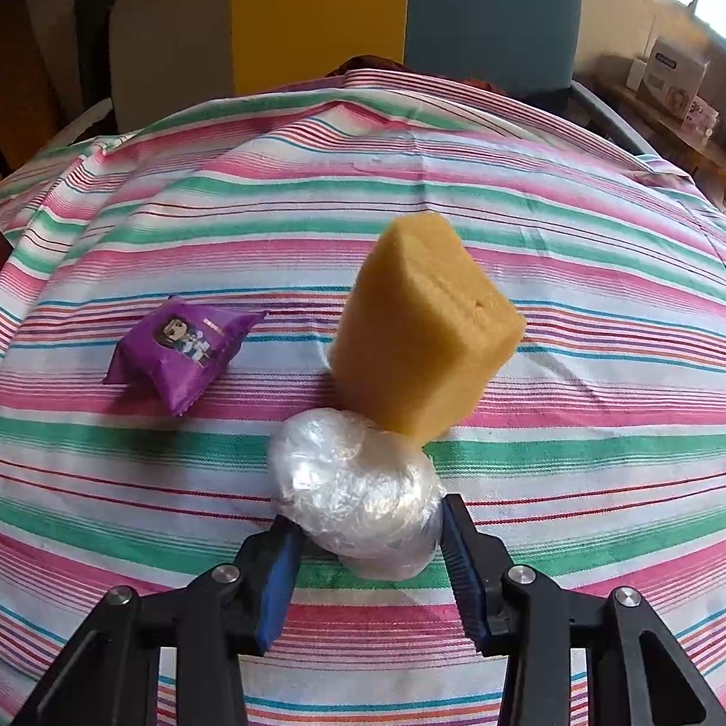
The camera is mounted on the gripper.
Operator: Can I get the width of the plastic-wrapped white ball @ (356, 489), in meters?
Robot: 0.040 m.
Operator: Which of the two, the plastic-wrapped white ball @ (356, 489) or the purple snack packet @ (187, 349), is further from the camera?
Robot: The purple snack packet.
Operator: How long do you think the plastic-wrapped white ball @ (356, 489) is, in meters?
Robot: 0.060 m.
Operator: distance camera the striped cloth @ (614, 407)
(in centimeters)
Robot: 15.2 cm.
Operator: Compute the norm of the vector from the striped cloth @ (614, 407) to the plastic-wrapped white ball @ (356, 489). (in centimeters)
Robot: 13.6 cm.
